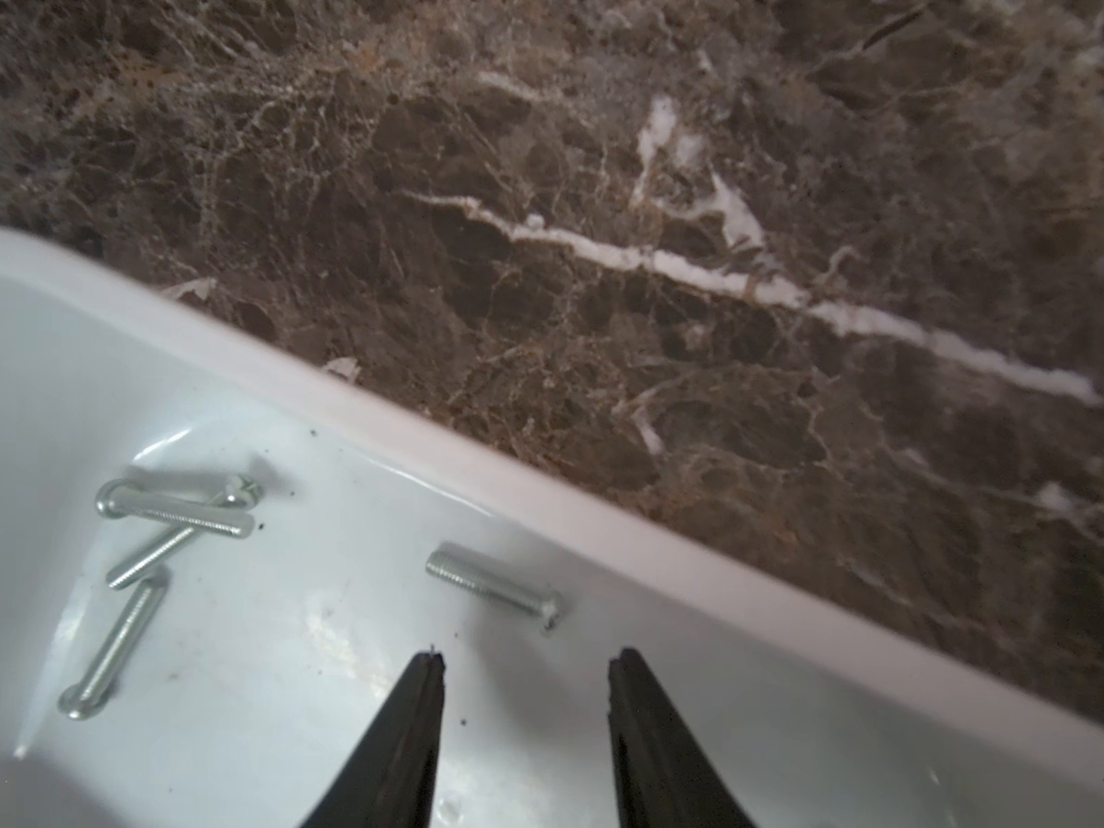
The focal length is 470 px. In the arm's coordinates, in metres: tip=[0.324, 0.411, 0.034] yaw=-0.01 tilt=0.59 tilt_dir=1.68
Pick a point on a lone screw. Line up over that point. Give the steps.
Lone screw: at (496, 586)
Spot straight below the gripper: (526, 651)
Gap right in the picture ≈ -0.008 m
Gap up in the picture ≈ 0.014 m
Picture right, in the arm's axes = (cos(yaw), sin(yaw)) = (cos(-0.01), sin(-0.01)) = (1.000, -0.010)
Picture up, in the arm's axes = (-sin(yaw), cos(yaw)) = (0.010, 1.000)
Move = gap right × picture right + gap up × picture up = -0.008 × (1.000, -0.010) + 0.014 × (0.010, 1.000) = (-0.008, 0.014) m
Goal = tip + move = (0.324, 0.411) + (-0.008, 0.014) = (0.316, 0.425) m
Distance to move = √((-0.008)² + 0.014²) = 0.016 m
Lined up to begin with (within 0.02 m)? 0.016 < 0.02, so yes
